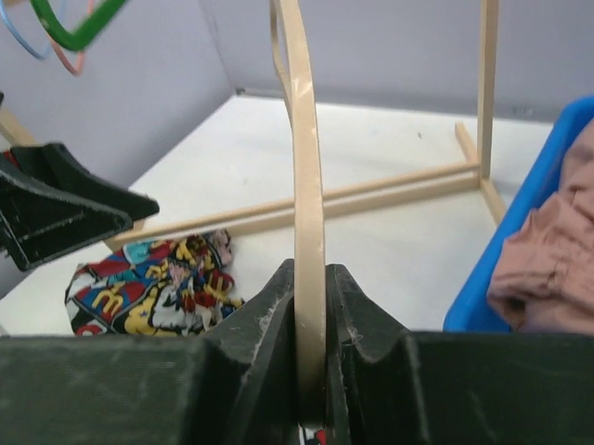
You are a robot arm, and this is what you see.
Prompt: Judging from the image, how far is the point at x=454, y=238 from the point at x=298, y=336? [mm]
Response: 475

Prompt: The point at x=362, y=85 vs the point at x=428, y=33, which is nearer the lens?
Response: point at x=428, y=33

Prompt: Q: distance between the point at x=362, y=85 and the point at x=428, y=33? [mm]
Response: 188

